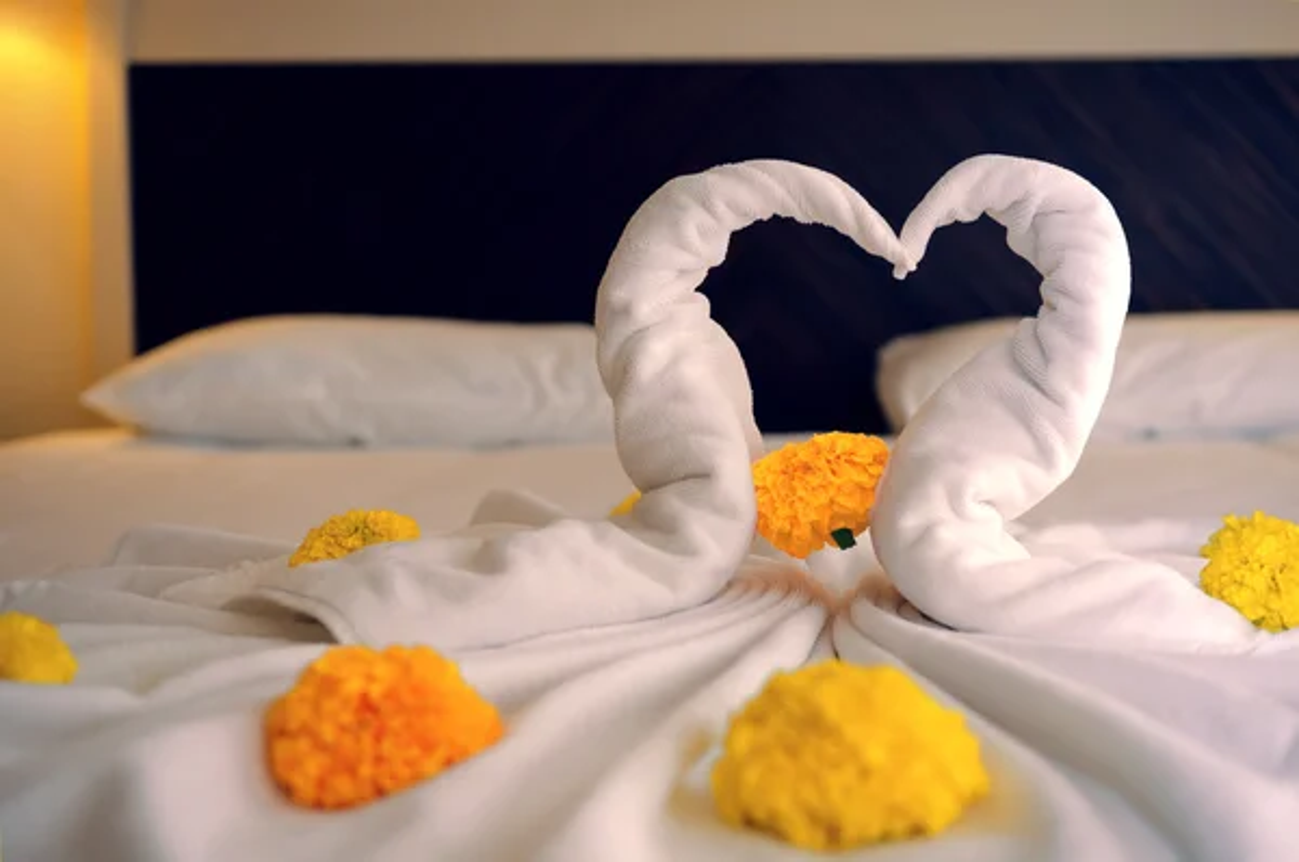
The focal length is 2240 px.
Find which of the towel heart shape at [722, 442] and the white pillow at [364, 384] lies farther from the camera. Use a full sentence.
Comparing how far the towel heart shape at [722, 442] and the white pillow at [364, 384] are from the camera, the farther is the white pillow.
Find the depth of the white towel swan at [1027, 438]. Use a full sentence.
The white towel swan at [1027, 438] appears at a camera distance of 1.25 meters.
